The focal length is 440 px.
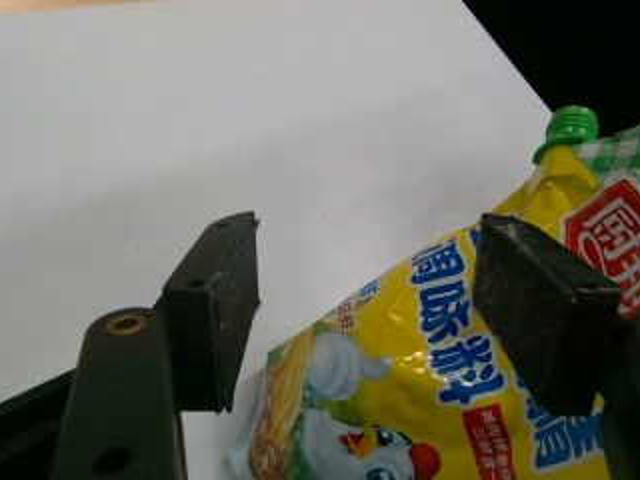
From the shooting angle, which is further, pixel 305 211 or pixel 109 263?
pixel 305 211

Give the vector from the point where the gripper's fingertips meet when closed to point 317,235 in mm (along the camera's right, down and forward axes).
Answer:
(-13, -5, 180)

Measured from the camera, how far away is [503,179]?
429 millimetres

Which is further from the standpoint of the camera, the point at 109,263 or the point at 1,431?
the point at 109,263

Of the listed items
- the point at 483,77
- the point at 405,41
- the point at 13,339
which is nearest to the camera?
the point at 13,339

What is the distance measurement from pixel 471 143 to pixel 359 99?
13.1 centimetres

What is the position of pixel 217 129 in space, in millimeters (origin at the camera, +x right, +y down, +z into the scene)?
(-69, -74, 290)

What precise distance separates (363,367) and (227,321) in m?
0.086

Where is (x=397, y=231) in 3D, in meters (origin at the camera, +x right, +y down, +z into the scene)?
(0.058, -0.007, 0.329)

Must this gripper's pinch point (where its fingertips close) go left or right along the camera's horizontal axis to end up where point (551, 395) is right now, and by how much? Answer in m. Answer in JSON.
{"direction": "right", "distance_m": 0.030}

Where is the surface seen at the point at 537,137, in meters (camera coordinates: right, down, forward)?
(0.252, -0.120, 0.499)

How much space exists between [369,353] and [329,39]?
0.325m

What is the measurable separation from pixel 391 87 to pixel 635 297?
1.105 feet

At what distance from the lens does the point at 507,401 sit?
0.425 ft

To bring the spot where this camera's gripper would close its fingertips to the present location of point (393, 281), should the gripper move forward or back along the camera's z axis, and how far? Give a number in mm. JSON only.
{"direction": "forward", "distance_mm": 62}

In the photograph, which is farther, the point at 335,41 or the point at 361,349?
the point at 335,41

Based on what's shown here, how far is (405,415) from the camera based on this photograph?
0.144 m

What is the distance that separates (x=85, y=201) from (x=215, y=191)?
72 mm

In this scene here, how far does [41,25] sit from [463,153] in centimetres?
34.6

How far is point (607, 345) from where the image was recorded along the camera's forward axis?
71mm

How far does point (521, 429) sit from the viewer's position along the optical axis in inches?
4.87

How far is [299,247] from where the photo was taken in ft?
0.919

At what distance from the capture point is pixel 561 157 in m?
0.147

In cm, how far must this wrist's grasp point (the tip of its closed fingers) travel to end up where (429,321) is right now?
6.1

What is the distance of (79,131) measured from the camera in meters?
0.244

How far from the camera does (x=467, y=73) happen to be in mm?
486

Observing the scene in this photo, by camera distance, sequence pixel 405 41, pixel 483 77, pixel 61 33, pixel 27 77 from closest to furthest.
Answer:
pixel 27 77, pixel 61 33, pixel 405 41, pixel 483 77
